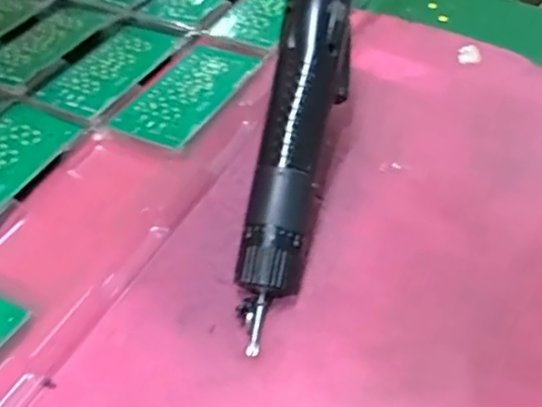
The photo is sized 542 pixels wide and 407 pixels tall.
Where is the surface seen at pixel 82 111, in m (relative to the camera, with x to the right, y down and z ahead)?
(-0.127, -0.062, 0.423)

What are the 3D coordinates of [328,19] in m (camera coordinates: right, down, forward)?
(0.033, -0.105, 0.344)

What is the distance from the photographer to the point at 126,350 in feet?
1.031

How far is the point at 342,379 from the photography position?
297 mm

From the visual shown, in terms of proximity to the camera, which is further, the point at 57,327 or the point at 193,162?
the point at 193,162

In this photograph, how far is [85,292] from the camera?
13.04 inches

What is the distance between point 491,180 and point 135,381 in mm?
238

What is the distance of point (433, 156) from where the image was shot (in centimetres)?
38.7

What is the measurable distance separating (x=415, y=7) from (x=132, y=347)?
14.41 inches

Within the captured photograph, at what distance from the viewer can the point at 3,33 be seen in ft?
1.631

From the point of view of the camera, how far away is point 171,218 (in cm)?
36.7

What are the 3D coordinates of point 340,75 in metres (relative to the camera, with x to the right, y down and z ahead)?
(0.040, -0.073, 0.346)

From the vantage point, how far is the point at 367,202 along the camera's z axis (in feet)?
1.207

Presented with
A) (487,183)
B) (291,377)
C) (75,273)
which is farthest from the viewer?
(487,183)

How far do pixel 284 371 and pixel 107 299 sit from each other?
0.332 ft

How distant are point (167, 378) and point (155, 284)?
55mm

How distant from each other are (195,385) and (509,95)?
11.33 inches

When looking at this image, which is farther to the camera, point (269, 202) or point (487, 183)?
point (487, 183)

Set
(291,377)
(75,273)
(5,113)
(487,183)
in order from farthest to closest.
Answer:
(5,113) → (487,183) → (75,273) → (291,377)

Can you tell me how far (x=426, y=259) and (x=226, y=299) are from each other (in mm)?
113

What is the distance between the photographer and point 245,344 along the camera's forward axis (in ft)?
1.029

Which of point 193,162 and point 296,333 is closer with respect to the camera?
point 296,333

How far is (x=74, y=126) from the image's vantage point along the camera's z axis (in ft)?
1.355
